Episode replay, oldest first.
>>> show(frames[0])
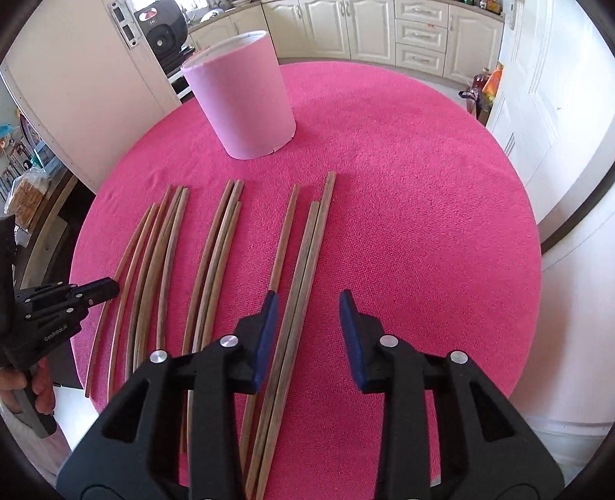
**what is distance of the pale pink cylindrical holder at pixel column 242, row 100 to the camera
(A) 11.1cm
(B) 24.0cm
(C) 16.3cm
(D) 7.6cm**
(C)

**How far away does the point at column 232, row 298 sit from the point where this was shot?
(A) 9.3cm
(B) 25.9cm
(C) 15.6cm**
(C)

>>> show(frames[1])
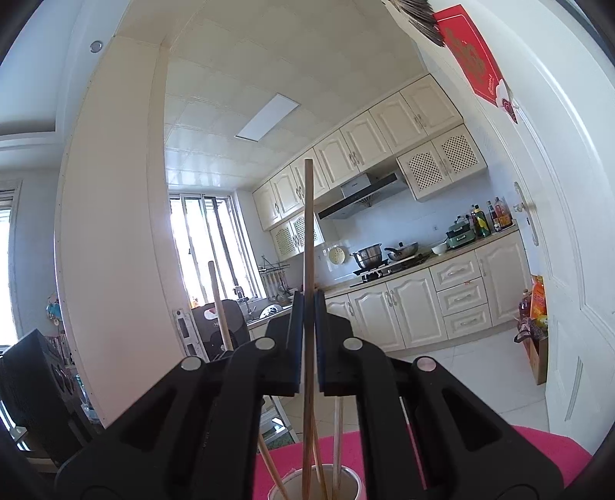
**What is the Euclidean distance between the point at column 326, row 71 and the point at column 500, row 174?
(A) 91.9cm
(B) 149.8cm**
(B)

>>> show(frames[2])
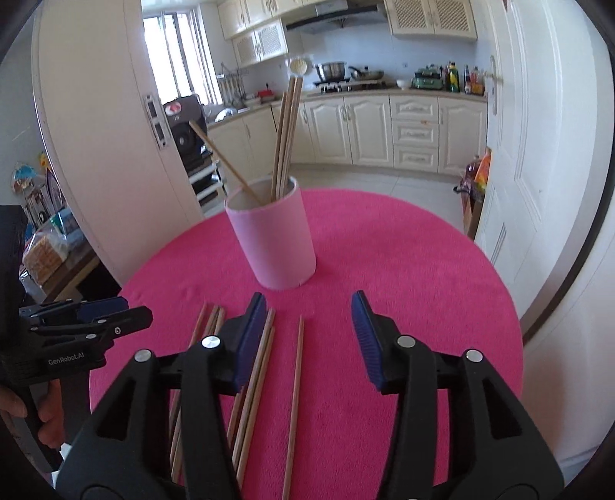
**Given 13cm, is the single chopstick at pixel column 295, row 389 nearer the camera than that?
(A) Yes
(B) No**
(B)

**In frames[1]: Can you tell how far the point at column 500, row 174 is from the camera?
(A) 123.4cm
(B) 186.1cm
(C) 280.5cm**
(A)

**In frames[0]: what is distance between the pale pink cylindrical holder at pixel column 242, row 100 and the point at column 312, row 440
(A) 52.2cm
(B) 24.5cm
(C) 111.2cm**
(B)

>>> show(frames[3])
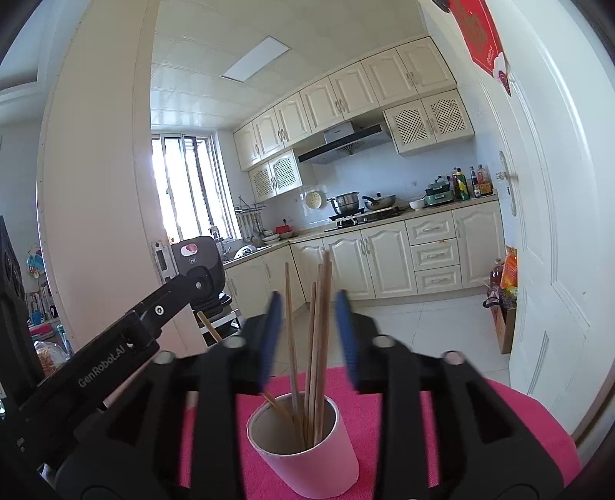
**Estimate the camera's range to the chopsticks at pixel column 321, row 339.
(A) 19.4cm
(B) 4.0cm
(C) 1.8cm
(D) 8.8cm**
(A)

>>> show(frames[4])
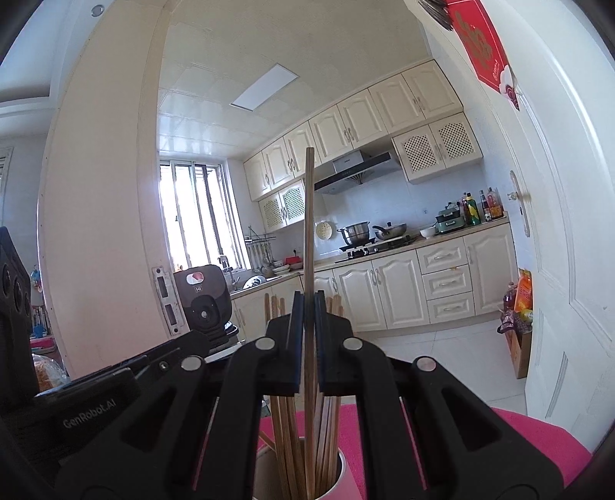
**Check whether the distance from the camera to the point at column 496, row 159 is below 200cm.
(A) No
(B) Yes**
(B)

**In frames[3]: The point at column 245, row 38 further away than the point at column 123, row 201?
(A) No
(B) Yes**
(B)

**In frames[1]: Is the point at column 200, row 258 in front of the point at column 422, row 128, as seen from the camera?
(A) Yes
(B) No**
(B)

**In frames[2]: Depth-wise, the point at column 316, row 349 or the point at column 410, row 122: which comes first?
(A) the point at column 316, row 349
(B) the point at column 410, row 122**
(A)

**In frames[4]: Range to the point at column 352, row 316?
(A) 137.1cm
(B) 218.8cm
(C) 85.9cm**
(B)

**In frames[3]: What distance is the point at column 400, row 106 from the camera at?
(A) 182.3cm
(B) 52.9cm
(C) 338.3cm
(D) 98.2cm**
(A)

